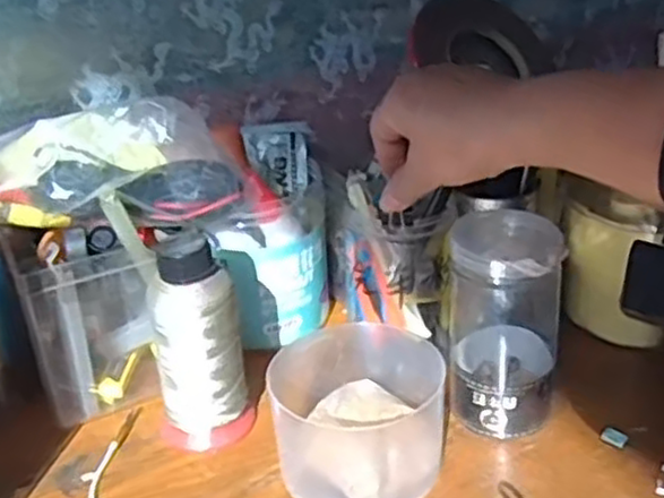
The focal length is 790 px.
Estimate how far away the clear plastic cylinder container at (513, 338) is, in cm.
47.0
